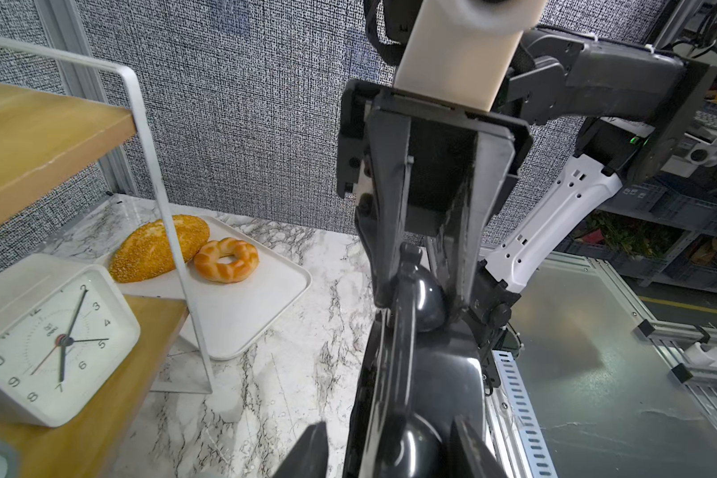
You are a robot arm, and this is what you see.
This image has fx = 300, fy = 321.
Q: left or right of the jaws: the small white square clock at x=43, y=330
A: I'd say left.
Q: how far ahead of the gripper tips is the small white square clock at x=43, y=330 along its axis
No need to be exact.
A: That'd be 91 millimetres.
